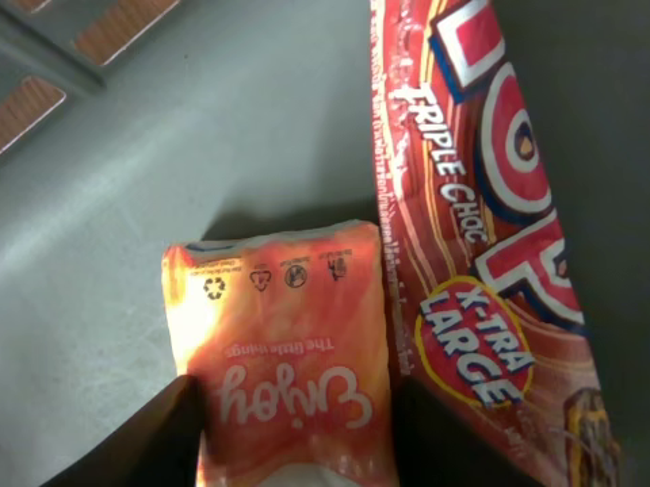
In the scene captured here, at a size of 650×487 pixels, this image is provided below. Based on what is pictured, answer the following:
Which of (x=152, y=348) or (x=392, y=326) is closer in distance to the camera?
(x=392, y=326)

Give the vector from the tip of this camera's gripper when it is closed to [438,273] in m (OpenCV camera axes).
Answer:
(0.031, -0.027, 0.000)

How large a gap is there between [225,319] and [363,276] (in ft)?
0.097

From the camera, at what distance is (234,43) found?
11.5 cm

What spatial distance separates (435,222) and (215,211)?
0.188 feet

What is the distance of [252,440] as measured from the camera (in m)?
0.085

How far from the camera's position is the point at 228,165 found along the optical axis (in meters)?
0.117

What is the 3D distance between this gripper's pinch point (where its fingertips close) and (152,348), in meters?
0.047

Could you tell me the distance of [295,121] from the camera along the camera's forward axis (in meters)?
0.116

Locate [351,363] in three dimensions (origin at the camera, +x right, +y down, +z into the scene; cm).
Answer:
(0.5, 2.4, 8.7)

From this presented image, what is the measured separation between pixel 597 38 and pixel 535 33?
0.015 metres

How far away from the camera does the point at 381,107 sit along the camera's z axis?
99mm

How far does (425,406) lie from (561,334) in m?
0.036

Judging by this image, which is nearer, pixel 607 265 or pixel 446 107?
pixel 446 107

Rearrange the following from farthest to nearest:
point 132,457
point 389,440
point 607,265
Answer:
point 607,265 → point 389,440 → point 132,457

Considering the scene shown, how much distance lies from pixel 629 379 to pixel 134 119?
14.4 cm

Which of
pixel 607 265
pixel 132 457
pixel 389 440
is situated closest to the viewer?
pixel 132 457

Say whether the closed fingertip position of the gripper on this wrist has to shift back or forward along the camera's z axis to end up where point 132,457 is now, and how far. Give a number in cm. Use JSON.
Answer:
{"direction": "back", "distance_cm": 3.6}

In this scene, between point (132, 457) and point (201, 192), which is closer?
point (132, 457)

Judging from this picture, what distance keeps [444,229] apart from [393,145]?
0.021 metres

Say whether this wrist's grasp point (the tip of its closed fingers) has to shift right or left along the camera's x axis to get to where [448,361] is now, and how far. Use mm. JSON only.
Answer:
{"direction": "right", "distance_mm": 33}

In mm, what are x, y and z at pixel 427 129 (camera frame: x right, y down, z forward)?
(22, -25, 96)

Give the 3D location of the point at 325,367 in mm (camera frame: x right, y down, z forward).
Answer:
(0, 24, 87)

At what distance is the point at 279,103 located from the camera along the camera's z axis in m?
0.117

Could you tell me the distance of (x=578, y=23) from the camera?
0.380ft

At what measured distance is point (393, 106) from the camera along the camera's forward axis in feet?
0.320

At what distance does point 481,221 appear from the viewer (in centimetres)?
9.5
